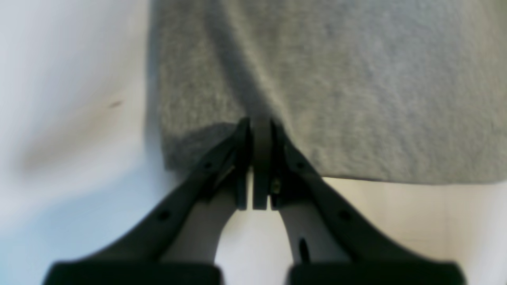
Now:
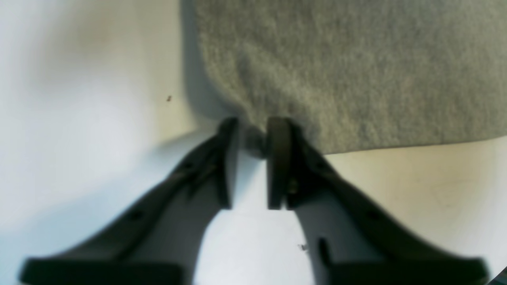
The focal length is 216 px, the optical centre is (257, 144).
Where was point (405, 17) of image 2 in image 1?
[360, 59]
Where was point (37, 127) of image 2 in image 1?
out of view
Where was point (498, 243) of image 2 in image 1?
out of view
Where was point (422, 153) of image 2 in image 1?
[371, 188]
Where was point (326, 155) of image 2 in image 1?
hidden
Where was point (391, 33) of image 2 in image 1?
[347, 69]
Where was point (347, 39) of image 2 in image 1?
[308, 65]
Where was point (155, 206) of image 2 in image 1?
on the gripper
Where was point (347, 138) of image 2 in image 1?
hidden
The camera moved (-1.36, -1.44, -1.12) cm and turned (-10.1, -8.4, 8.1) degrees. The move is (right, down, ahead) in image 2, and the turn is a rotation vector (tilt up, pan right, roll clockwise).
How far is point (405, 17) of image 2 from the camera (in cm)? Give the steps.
Match in image 1: (360, 59)
Lens distortion: small
With the camera's turn undone = (360, 59) rotated by (10.1, 8.4, -8.1) degrees = (397, -19)
Shift in y = -19 − 17 = -36 px
Pixels from centre = -19 − 144 = -163 px
Depth = (focal length × move down − pixels from centre × move ahead) ÷ shift = (216 × (-1.44) − (-163) × (-1.12)) ÷ (-36) = (-311.04 − 182.56) ÷ (-36) = -493.6 ÷ (-36) = 13.7 cm
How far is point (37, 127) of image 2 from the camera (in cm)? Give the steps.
Match in image 1: out of view, so can't triangulate
Depth ≈ 10.9 cm
